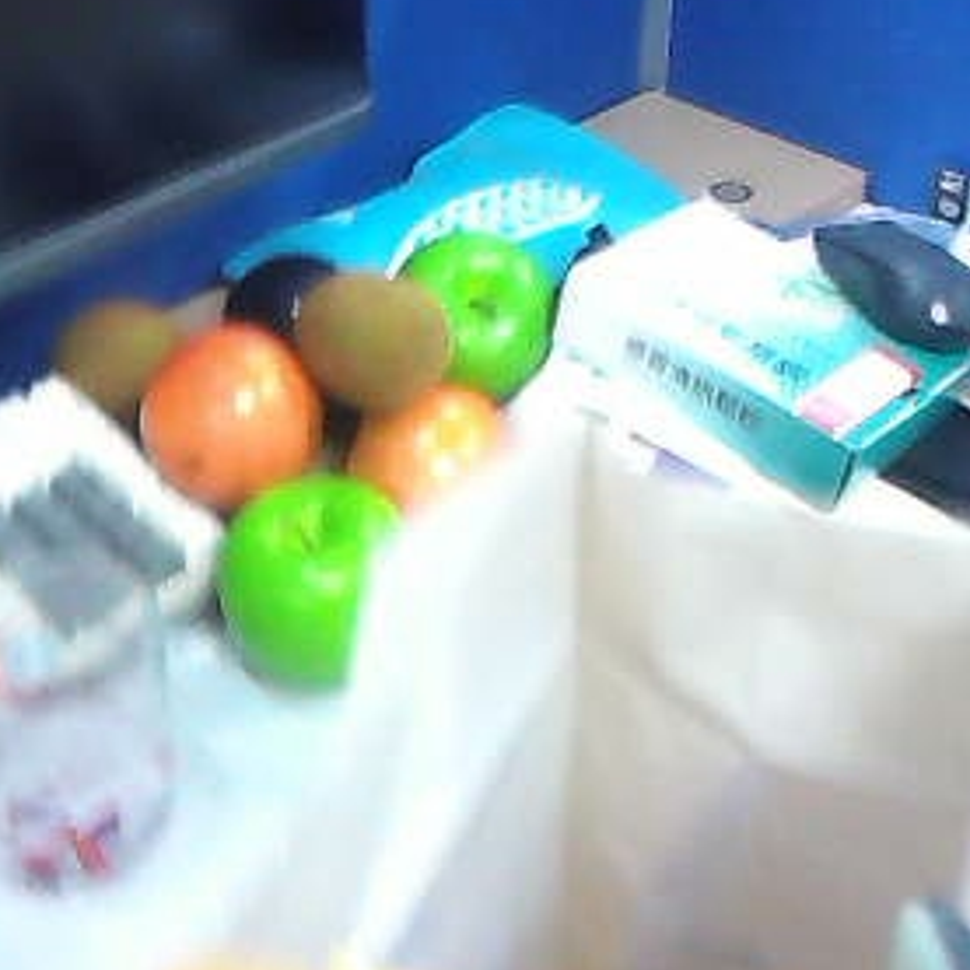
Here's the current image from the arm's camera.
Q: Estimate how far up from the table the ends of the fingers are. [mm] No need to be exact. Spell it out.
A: four hundred ten millimetres
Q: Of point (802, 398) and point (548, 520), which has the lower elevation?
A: point (802, 398)
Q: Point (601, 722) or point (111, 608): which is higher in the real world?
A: point (601, 722)
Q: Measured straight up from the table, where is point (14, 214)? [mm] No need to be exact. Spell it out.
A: one hundred ninety-one millimetres
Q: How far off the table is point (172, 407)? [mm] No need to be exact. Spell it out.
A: eighty millimetres
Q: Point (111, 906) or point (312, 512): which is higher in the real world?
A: point (312, 512)
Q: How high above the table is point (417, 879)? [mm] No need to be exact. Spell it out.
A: two hundred seventeen millimetres
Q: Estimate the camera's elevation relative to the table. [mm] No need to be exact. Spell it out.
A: four hundred ninety-four millimetres
